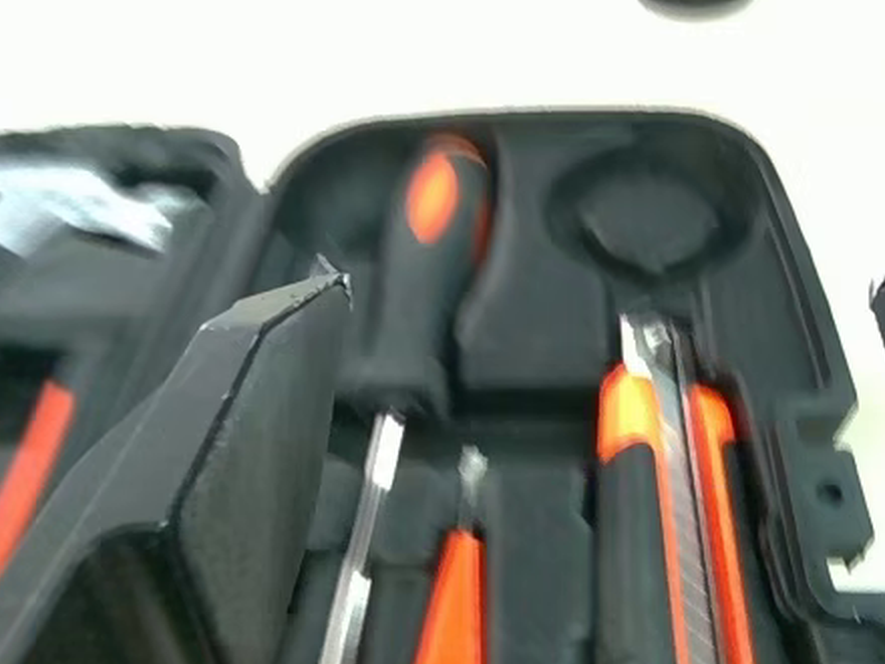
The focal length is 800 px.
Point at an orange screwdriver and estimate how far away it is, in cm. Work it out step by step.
Position in the image: (664, 512)
Edges: (598, 526), (732, 513)
Size in pixels = √((732 − 598)² + (526 − 513)²) = 135 px
Real size ≈ 2.6 cm
Depth = focal length × real size / size in pixels = 800 × 2.6 / 135 = 15.4 cm
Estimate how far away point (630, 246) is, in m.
0.206
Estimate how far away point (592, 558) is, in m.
0.149
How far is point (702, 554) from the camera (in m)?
0.147
